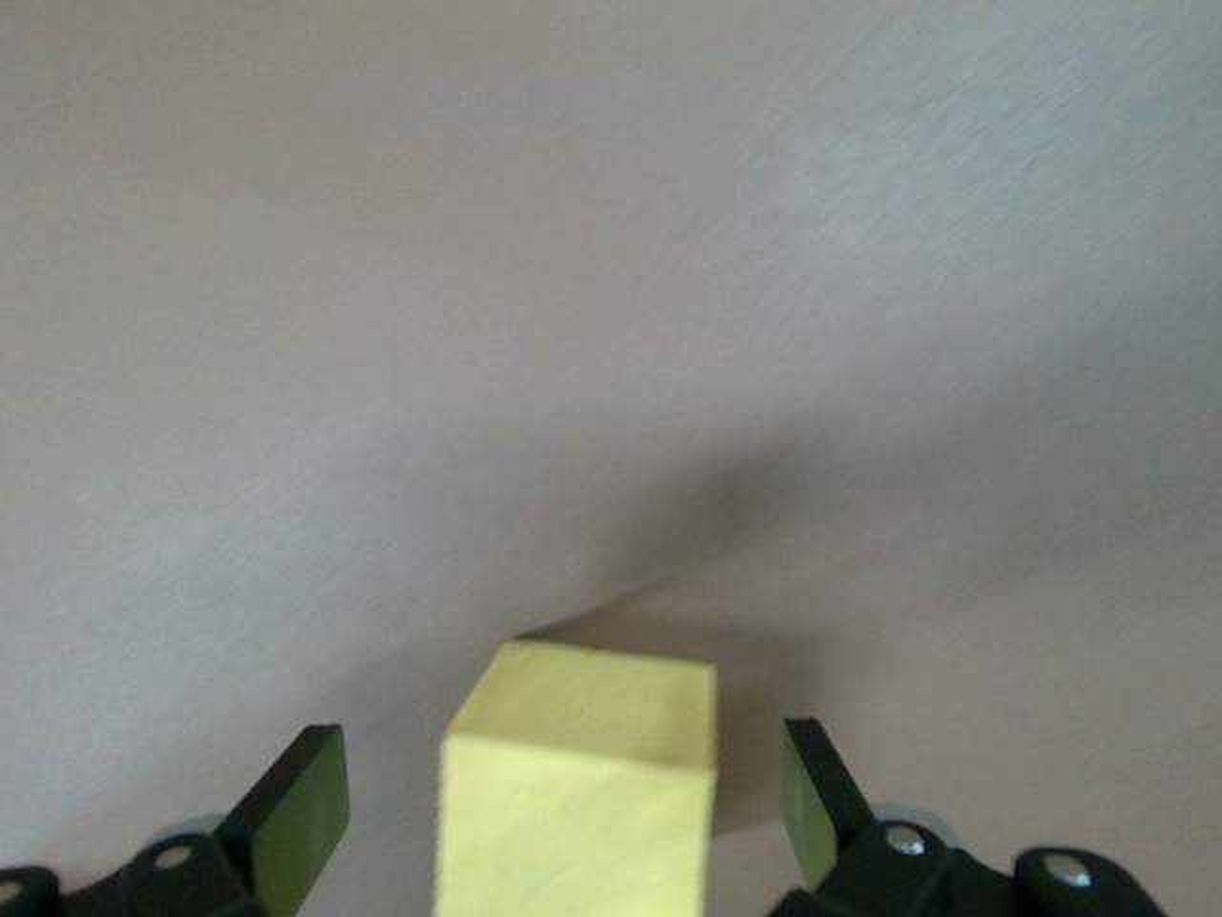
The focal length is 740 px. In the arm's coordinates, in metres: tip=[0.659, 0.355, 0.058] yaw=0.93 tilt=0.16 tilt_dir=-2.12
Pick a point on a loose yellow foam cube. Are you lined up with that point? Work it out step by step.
Loose yellow foam cube: pixel (571, 793)
Going straight down, the gripper lands at: (609, 634)
Error right in the image ≈ 0.000 m
Error up in the image ≈ -0.017 m
Image right, in the arm's axes = (cos(yaw), sin(yaw)) = (cos(0.93), sin(0.93)) = (0.598, 0.802)
Image up, in the arm's axes = (-sin(yaw), cos(yaw)) = (-0.802, 0.598)
Move = error right · image right + error up · image up = 0.000 · (0.598, 0.802) + (-0.017) · (-0.802, 0.598) = (0.014, -0.010) m
Goal = tip + move = (0.659, 0.355) + (0.014, -0.010) = (0.673, 0.345) m
Distance to move = √(0.014² + (-0.010)²) = 0.017 m
Lined up (within 0.02 m)? 0.017 < 0.02, so yes
